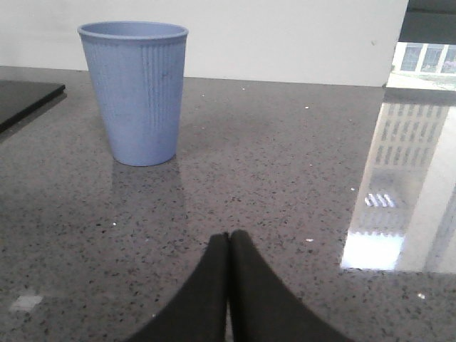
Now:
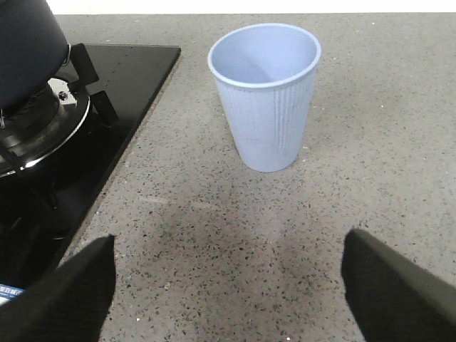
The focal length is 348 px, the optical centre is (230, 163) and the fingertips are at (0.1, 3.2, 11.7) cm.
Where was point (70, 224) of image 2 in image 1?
out of view
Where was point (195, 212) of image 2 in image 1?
[47, 198]
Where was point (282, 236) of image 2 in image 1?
[150, 212]
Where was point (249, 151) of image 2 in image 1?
[118, 134]
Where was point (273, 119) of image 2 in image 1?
[142, 87]
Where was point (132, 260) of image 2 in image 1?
out of view
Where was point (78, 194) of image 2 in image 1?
out of view
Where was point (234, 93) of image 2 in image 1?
[100, 51]
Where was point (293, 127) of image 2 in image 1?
[165, 103]
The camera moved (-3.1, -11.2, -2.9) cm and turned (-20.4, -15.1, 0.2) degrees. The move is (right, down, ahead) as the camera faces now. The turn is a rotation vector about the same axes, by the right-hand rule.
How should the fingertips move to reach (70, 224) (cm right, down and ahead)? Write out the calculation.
In image 1: out of view, so can't triangulate
Depth ≈ 29.9 cm
Right of the camera = (x − centre x) × depth / focal length = (70 − 230) × 29.9 / 348 = -13.7 cm
Down from the camera = (y − centre y) × depth / focal length = (224 − 163) × 29.9 / 348 = 5.2 cm
Offset = (right, down, depth) − fingertips = (-13.7, 5.2, 29.9) − (0.1, 3.2, 11.7) = (-13.8, 2.0, 18.2) cm
Is that point where the fingertips would close? no
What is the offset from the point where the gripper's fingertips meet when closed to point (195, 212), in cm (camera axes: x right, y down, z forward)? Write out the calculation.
In image 1: (47, 198)
Lens distortion: small
Corrected for the turn = (47, 198) rotated by (20.4, 15.1, -0.2) degrees = (149, 74)
Parallax in y = 74 − 212 = -138 px
Pixels from centre = 74 − 163 = -89 px
Depth = (focal length × move down − pixels from centre × move ahead) / parallax = (348 × (-11.2) − (-89) × (-2.9)) / (-138) = (-3897.6 − 258.1) / (-138) = -4155.7 / (-138) = 30.1 cm
Right of the camera = (x − centre x) × depth / focal length = (195 − 230) × 30.1 / 348 = -3.0 cm
Down from the camera = (y − centre y) × depth / focal length = (212 − 163) × 30.1 / 348 = 4.2 cm
Offset = (right, down, depth) − fingertips = (-3.0, 4.2, 30.1) − (0.1, 3.2, 11.7) = (-3.1, 1.0, 18.4) cm
Is that point where the fingertips would close? no
